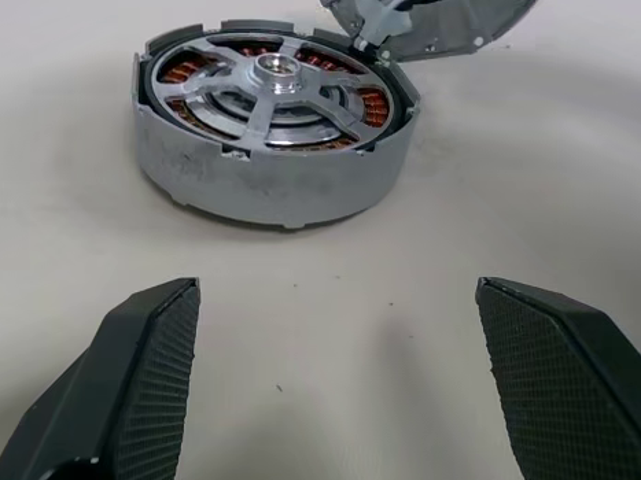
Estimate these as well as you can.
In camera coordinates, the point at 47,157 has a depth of 16.1 cm.
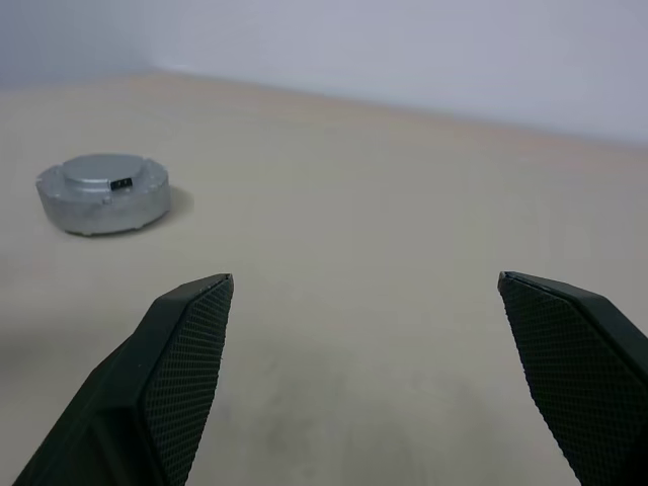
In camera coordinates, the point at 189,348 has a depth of 7.4 cm.
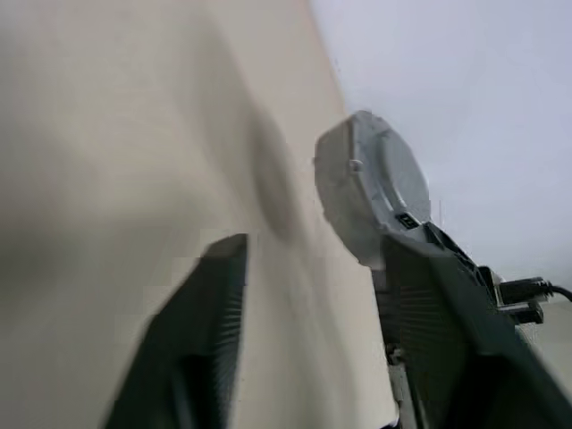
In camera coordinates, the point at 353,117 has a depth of 15.8 cm.
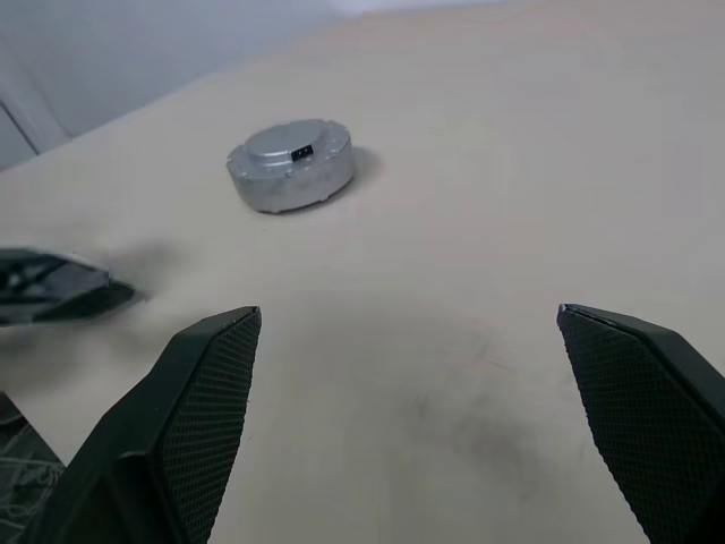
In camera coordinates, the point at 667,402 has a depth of 6.7 cm.
